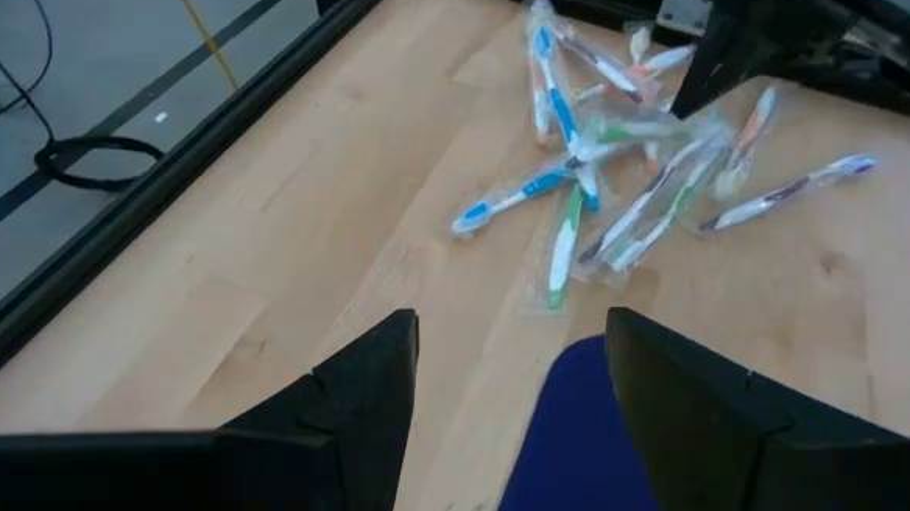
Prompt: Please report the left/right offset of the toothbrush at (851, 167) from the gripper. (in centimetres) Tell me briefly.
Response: 31.3cm to the right, roughly.

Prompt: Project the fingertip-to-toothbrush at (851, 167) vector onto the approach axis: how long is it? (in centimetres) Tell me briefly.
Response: Around 31.5cm to go.

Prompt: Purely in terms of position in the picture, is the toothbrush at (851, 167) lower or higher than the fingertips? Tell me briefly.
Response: In the picture, the toothbrush at (851, 167) appears higher than the fingertips.

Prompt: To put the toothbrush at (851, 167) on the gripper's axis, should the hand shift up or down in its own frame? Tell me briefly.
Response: Shift down.

